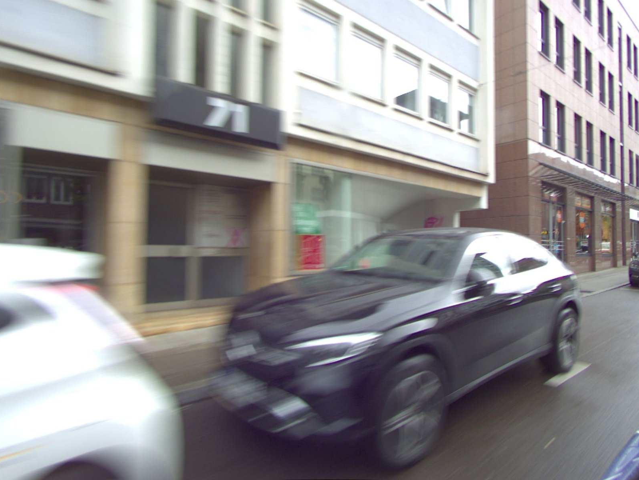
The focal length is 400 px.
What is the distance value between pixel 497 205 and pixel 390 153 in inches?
308

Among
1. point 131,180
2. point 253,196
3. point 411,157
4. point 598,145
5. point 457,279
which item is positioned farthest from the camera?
point 598,145

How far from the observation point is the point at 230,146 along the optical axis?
20.8 feet

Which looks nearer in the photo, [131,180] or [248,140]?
[131,180]

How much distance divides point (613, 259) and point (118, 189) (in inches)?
908

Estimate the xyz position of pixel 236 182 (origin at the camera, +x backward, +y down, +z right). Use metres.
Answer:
(-7.53, -1.05, -1.57)

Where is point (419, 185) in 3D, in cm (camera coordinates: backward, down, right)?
(-1008, -135, 256)

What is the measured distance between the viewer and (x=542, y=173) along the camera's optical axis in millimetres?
14190

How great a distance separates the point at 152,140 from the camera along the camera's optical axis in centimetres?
564

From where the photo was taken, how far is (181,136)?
589cm

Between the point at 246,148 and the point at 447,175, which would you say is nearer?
the point at 246,148

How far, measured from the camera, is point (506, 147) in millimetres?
15160

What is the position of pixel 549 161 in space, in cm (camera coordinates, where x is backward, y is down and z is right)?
(-1418, -274, 837)

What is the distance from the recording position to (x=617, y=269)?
18.0 m

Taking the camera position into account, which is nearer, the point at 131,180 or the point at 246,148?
the point at 131,180

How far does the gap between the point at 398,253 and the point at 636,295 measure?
366 inches

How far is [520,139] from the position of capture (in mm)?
13932

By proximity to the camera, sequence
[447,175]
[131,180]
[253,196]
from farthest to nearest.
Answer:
[447,175] → [253,196] → [131,180]

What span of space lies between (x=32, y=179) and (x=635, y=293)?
14715 mm

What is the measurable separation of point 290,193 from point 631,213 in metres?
22.7

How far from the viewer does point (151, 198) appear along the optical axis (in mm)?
6582

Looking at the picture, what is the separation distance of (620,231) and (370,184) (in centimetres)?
1818

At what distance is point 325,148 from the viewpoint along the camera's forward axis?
7687 millimetres
